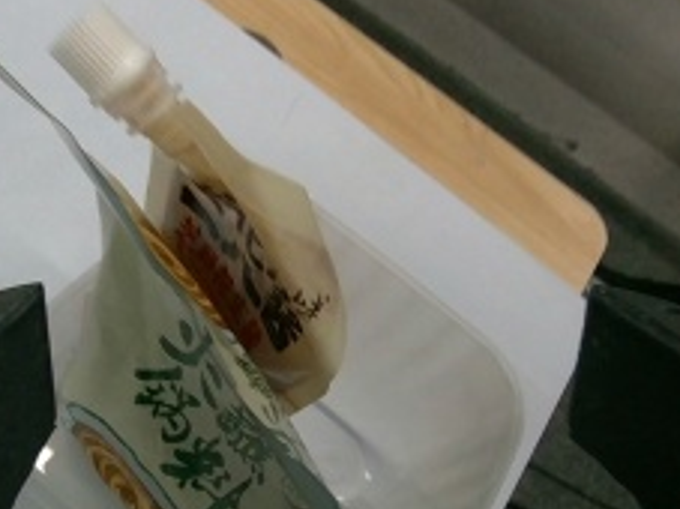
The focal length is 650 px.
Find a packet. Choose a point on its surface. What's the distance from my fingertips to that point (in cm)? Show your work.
Where the fingertips would meet: pixel (307, 313), depth ≈ 11.2 cm
Packet: pixel (232, 214), depth ≈ 14.4 cm
Forward = object depth - fingertip depth = 14.4 - 11.2 = 3.2 cm
Right of the fingertips ≈ -1.4 cm
Down from the fingertips ≈ -2.0 cm
Total distance = √(forward² + right² + down²) = √(3.2² + (-1.4)² + (-2.0)²) = 4.0 cm
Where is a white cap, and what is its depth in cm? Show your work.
Pixel: (115, 67)
Edges: (71, 26), (160, 115)
Size in pixels = √((160 - 71)² + (115 - 26)²) = 126 px
Actual size ≈ 2.8 cm
Depth = focal length × actual size / size in pixels = 650 × 2.8 / 126 = 14.4 cm
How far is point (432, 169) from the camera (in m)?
0.40
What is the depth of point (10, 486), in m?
0.08
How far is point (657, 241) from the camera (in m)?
1.30
